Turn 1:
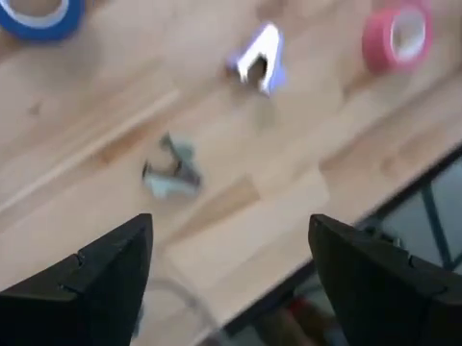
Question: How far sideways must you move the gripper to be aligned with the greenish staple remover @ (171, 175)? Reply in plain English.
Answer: Compared with the fingertips, the greenish staple remover @ (171, 175) sits off to the side by 3.7cm to the left.

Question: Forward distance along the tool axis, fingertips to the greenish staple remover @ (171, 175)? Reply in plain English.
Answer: In the gripper's forward direction, the gap from the tips to the greenish staple remover @ (171, 175) measures 15.4cm.

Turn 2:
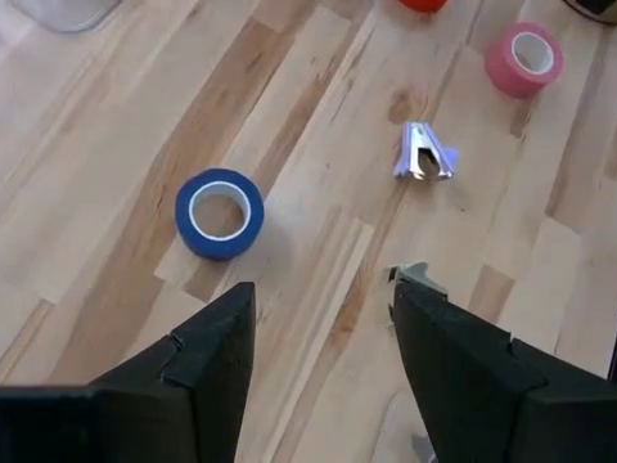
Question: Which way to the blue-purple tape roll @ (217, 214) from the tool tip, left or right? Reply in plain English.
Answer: The blue-purple tape roll @ (217, 214) is positioned to the gripper's left.

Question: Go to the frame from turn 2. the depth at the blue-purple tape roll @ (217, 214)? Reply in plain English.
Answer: The blue-purple tape roll @ (217, 214) is at a depth of 31.0cm.

